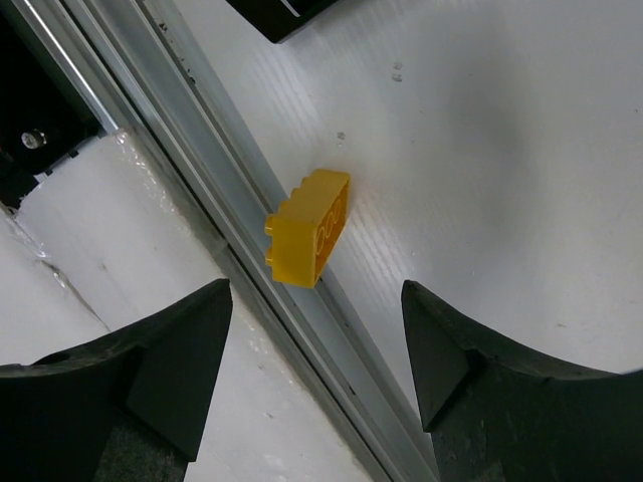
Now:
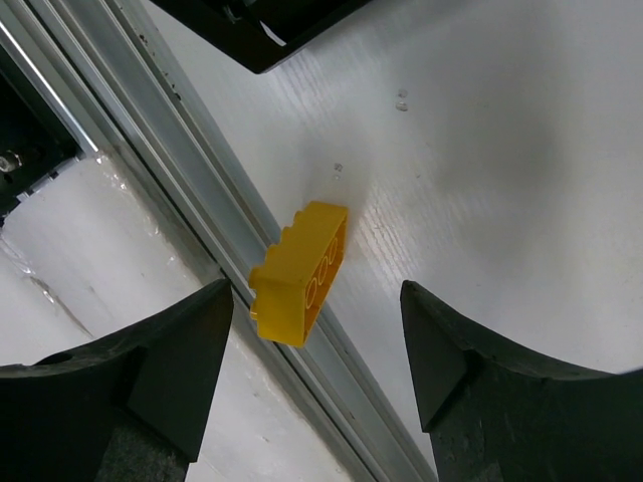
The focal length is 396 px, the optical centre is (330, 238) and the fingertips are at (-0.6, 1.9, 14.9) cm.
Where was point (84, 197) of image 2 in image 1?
[103, 174]
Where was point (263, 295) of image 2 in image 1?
[276, 238]
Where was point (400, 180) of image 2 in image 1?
[396, 147]
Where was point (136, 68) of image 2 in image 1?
[155, 54]
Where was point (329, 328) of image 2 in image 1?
[329, 300]
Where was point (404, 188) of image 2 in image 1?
[400, 154]
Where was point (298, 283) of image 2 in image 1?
[310, 223]
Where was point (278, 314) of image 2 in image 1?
[289, 255]
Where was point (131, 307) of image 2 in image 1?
[143, 281]
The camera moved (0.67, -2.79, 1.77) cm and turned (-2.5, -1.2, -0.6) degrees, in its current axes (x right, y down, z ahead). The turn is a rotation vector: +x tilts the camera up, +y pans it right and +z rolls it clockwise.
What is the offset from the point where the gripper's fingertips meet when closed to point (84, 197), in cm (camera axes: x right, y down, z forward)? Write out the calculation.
In image 1: (103, 174)
Lens distortion: small
With the camera's turn undone = (103, 174) rotated by (2.5, 1.2, 0.6) degrees = (113, 155)
Shift in y = 155 − 197 = -42 px
Pixels from centre = 155 − 238 = -83 px
Depth = (focal length × move down − pixels from centre × move ahead) / shift = (396 × (-2.79) − (-83) × 1.77) / (-42) = (-1104.84 − (-146.91)) / (-42) = -957.93 / (-42) = 22.8 cm
Right of the camera ≈ -14.4 cm
Down from the camera ≈ -2.4 cm
Offset = (right, down, depth) − fingertips = (-14.4, -2.4, 22.8) − (-0.6, 1.9, 14.9) = (-13.8, -4.3, 7.9) cm
Between the fingers? no
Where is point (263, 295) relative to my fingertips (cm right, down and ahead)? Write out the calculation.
In image 1: (276, 238)
Lens distortion: small
With the camera's turn undone = (276, 238) rotated by (2.5, 1.2, 0.6) degrees = (284, 220)
Shift in y = 220 − 295 = -75 px
Pixels from centre = 220 − 238 = -18 px
Depth = (focal length × move down − pixels from centre × move ahead) / shift = (396 × (-2.79) − (-18) × 1.77) / (-75) = (-1104.84 − (-31.86)) / (-75) = -1072.98 / (-75) = 14.3 cm
Right of the camera = (x − centre x) × depth / focal length = (263 − 330) × 14.3 / 396 = -2.4 cm
Down from the camera = (y − centre y) × depth / focal length = (295 − 238) × 14.3 / 396 = 2.1 cm
Offset = (right, down, depth) − fingertips = (-2.4, 2.1, 14.3) − (-0.6, 1.9, 14.9) = (-1.8, 0.2, -0.6) cm
Between the fingers? yes
